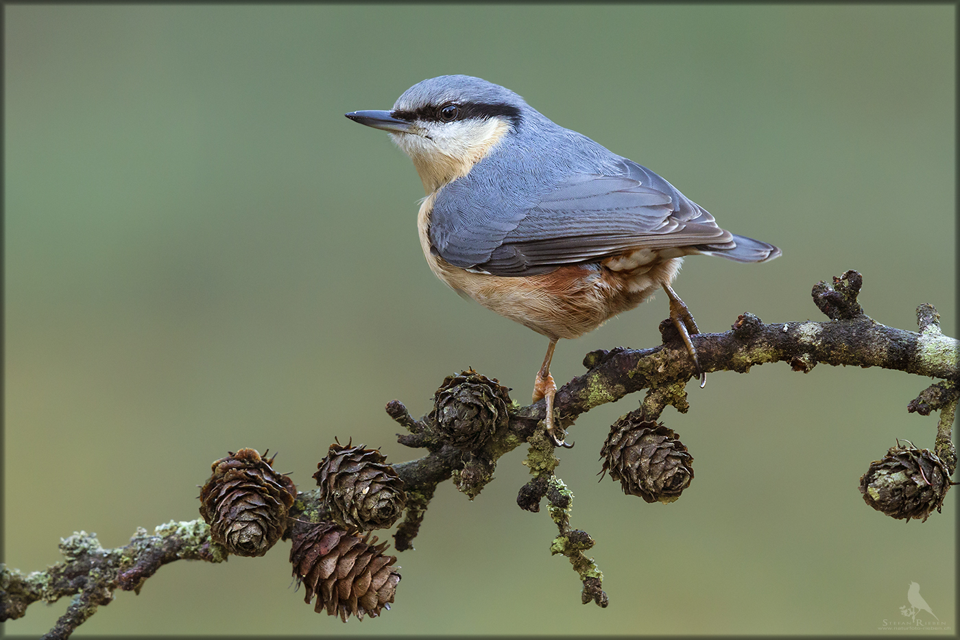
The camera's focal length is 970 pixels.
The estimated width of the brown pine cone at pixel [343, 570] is 0.024 metres.
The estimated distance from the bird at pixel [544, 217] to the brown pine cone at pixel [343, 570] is 0.139 metres.
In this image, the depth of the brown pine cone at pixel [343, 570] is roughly 0.252 metres.
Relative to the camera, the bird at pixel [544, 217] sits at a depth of 0.330 metres.
